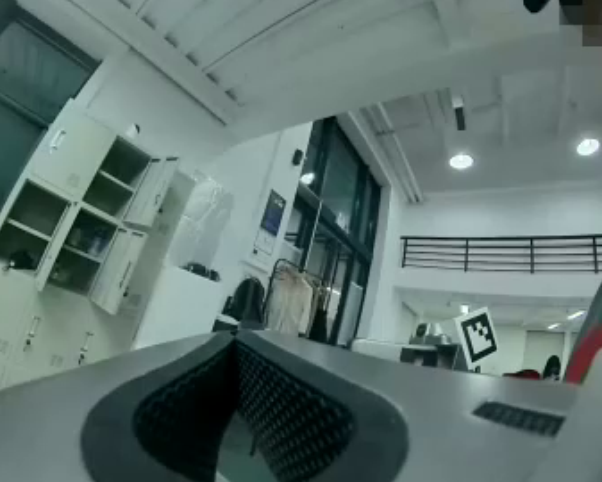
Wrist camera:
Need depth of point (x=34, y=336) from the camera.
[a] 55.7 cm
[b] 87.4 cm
b

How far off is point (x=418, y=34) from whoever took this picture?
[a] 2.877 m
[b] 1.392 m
b

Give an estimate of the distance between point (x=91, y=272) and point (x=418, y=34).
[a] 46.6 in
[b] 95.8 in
b

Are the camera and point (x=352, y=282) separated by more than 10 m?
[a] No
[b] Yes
a

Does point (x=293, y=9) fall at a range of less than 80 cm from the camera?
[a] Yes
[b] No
b

